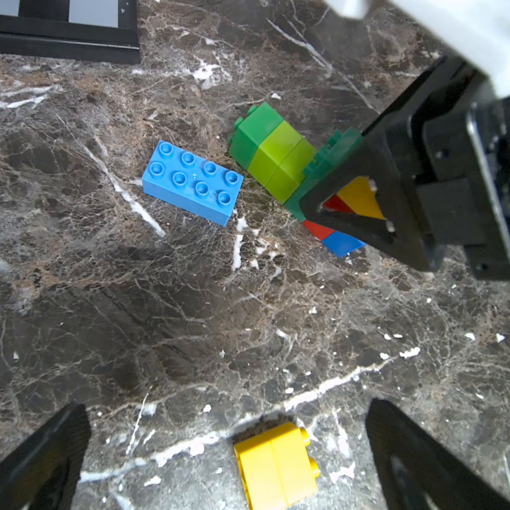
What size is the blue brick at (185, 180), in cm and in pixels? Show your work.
Actual size ≈ 6.1 cm
Opposite edges: (148, 164), (235, 202)
Size in pixels = sqrt((235 - 148)^2 + (202 - 164)^2) = 95 px
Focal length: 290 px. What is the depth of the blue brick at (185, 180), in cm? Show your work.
Depth = focal length * actual size / size in pixels = 290 * 6.1 / 95 = 18.6 cm
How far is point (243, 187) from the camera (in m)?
0.23
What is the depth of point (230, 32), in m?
0.27
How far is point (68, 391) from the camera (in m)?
0.17
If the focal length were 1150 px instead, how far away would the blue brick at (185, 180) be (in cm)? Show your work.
Depth = focal length * actual size / size in pixels = 1150 * 6.1 / 95 = 73.8 cm
